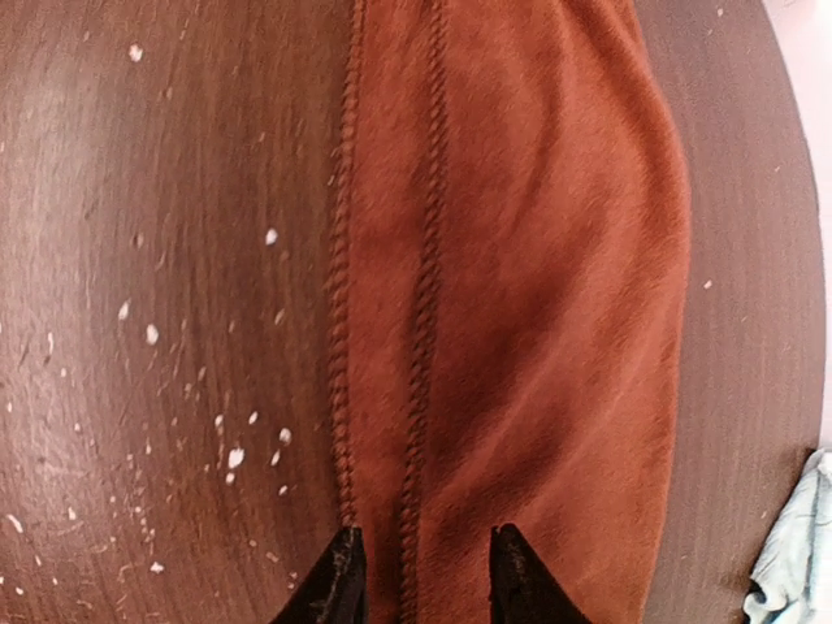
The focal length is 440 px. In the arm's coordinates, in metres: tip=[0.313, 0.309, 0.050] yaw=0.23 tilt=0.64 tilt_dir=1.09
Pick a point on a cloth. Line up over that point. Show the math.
Cloth: pixel (510, 241)
Where the gripper would land: (378, 498)
Offset right in the picture ≈ 0.045 m
Offset up in the picture ≈ 0.079 m
Picture right, in the arm's axes = (cos(yaw), sin(yaw)) = (cos(0.23), sin(0.23)) = (0.974, 0.228)
Picture up, in the arm's axes = (-sin(yaw), cos(yaw)) = (-0.228, 0.974)
Move = offset right × picture right + offset up × picture up = 0.045 × (0.974, 0.228) + 0.079 × (-0.228, 0.974) = (0.026, 0.087) m
New position = tip + move = (0.313, 0.309) + (0.026, 0.087) = (0.339, 0.396) m
Distance to move = √(0.026² + 0.087²) = 0.091 m
Lined up before the move (within 0.02 m)? 0.091 ≥ 0.02, so no
